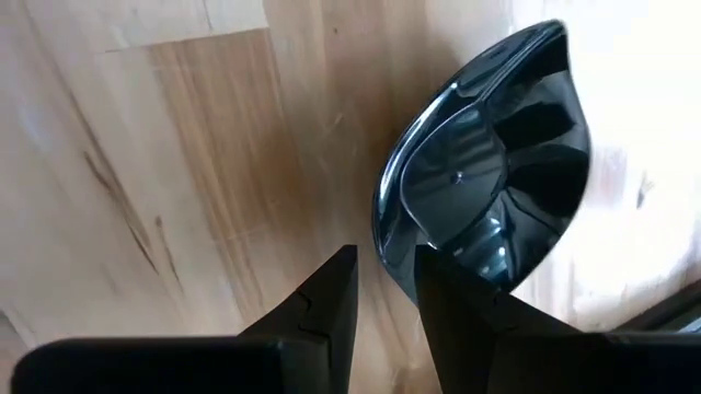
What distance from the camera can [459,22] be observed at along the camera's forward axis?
12.2cm

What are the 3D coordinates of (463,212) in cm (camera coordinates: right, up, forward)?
(3.5, -0.5, 11.8)

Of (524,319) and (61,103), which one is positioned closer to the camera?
(524,319)

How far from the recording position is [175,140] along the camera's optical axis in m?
0.10

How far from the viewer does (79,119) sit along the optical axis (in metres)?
0.09

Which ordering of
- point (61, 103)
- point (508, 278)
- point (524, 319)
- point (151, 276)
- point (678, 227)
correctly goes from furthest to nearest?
point (678, 227), point (508, 278), point (151, 276), point (61, 103), point (524, 319)

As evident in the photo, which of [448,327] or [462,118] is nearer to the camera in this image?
[448,327]

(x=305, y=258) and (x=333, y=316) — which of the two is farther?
(x=305, y=258)

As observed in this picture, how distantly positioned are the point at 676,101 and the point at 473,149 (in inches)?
6.13

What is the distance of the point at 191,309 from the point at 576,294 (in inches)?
8.11

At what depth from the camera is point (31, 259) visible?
0.09 m

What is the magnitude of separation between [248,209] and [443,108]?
0.219 feet

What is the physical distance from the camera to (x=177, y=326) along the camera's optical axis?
11.6cm

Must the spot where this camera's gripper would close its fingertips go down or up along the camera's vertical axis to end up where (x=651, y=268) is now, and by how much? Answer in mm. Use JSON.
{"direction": "down", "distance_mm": 29}

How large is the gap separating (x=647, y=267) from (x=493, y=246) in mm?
183

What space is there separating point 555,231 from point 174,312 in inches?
5.35

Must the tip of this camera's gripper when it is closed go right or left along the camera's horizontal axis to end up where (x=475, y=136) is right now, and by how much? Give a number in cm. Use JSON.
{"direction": "right", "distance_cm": 2.6}

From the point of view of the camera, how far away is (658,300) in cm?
25.5

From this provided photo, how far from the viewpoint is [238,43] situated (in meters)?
0.10

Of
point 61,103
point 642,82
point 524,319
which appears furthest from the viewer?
point 642,82

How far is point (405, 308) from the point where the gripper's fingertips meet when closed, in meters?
0.06

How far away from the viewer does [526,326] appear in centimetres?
6.0

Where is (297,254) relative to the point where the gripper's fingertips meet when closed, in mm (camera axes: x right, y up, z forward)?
(-32, -2, 16)

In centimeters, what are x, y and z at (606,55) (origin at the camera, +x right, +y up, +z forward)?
(10.9, 6.2, 15.5)

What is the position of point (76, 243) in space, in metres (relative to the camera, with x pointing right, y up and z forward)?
(-0.077, -0.013, 0.096)

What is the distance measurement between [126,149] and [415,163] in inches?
3.13

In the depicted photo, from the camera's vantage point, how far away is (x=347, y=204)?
0.416 feet
